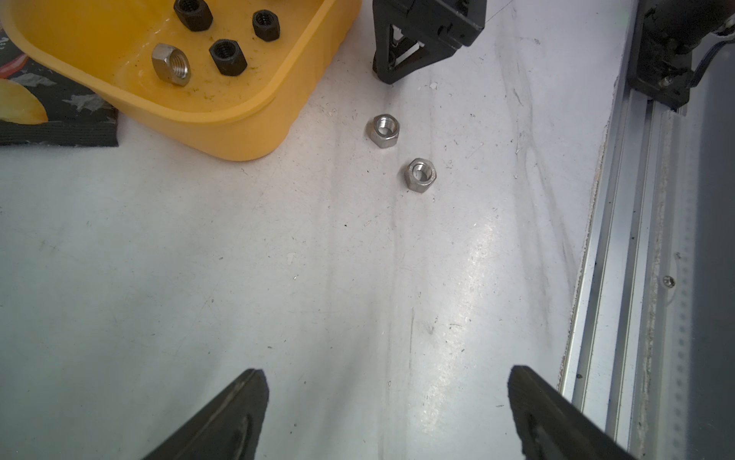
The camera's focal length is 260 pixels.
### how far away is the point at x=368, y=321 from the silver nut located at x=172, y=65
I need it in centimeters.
~23 cm

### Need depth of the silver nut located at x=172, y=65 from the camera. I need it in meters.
~0.20 m

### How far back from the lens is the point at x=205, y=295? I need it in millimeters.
~176 mm

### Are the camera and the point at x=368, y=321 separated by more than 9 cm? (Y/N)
Y

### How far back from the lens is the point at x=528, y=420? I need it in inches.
~3 in

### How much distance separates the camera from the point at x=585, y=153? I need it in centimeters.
~26 cm

